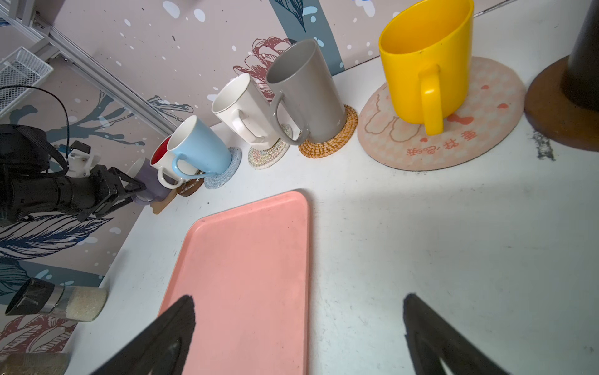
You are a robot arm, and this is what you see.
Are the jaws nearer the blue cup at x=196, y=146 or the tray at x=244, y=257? the tray
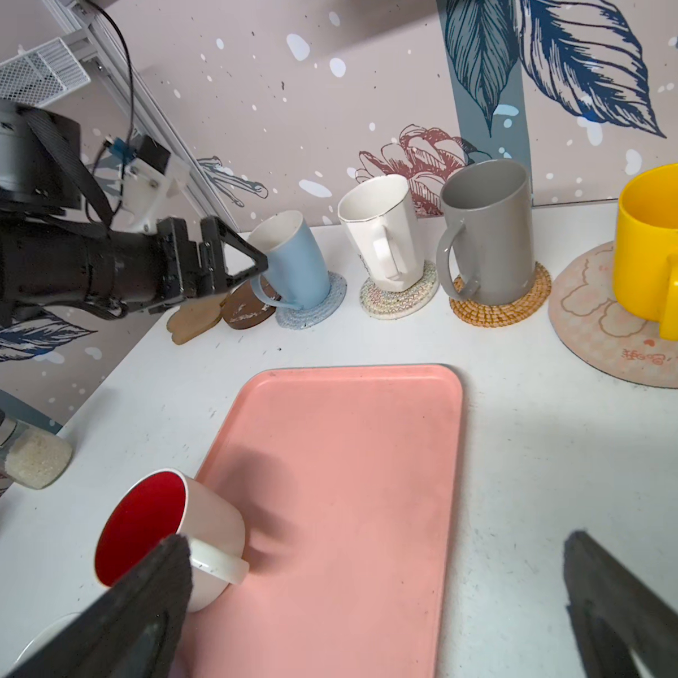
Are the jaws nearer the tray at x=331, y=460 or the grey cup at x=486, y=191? the tray
